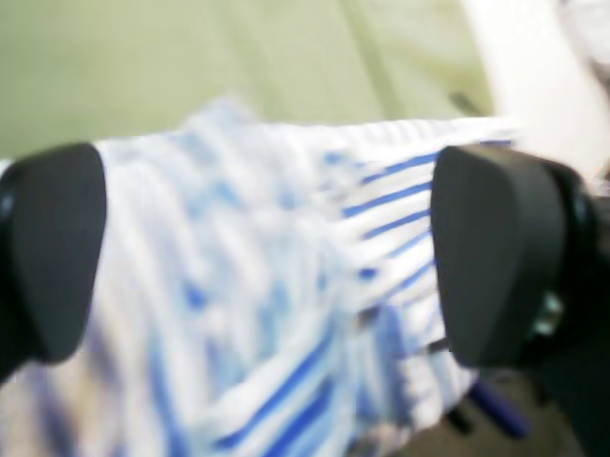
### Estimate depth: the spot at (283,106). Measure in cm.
27.4 centimetres.

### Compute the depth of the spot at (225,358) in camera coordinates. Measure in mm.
197 millimetres.

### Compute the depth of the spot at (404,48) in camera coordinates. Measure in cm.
36.7 centimetres.

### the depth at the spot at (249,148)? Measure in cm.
22.4 centimetres.

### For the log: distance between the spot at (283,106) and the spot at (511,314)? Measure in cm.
21.2 centimetres.

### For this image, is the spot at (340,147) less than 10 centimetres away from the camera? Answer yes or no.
No.

